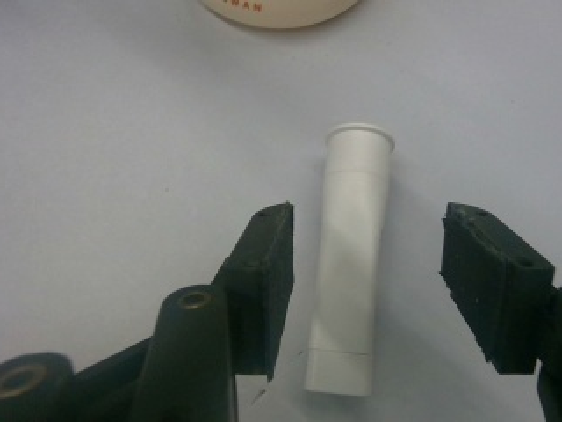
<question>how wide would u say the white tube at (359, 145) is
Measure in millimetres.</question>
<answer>Around 18mm across.</answer>
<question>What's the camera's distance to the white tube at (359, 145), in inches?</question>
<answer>I'd say 5.2in.</answer>
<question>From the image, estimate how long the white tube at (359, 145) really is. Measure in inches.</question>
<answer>About 3.5in.</answer>
